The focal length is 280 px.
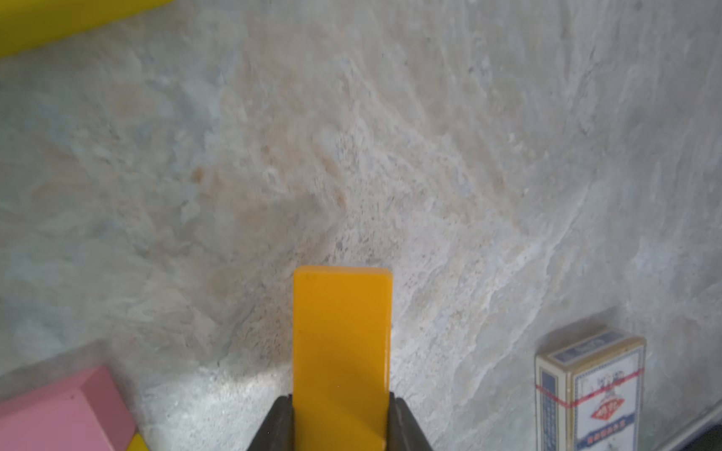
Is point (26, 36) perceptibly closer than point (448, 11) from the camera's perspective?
Yes

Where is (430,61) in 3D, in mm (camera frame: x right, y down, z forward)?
(27, -60, 119)

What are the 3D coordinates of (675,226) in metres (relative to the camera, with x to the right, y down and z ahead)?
(0.191, 0.002, 0.186)

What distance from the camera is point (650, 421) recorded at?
0.677 feet

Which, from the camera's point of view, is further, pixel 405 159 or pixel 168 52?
pixel 405 159

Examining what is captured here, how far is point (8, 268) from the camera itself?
7.7cm

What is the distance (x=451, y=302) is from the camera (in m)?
0.134

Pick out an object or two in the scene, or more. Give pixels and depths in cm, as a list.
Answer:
- pink block [38, 414]: 7.1 cm
- orange block [342, 333]: 7.6 cm
- table [431, 157]: 12.3 cm

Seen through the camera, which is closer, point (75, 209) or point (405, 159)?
point (75, 209)

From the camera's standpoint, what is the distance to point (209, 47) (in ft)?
0.301

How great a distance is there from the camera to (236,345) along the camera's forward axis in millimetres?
102

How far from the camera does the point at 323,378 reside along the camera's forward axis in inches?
2.98

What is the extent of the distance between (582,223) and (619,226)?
0.096ft

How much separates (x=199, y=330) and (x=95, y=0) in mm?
95

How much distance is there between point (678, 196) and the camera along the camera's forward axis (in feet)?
0.601

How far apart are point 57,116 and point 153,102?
2.6 cm

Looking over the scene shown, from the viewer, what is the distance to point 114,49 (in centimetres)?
8.3

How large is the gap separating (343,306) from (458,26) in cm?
11.3
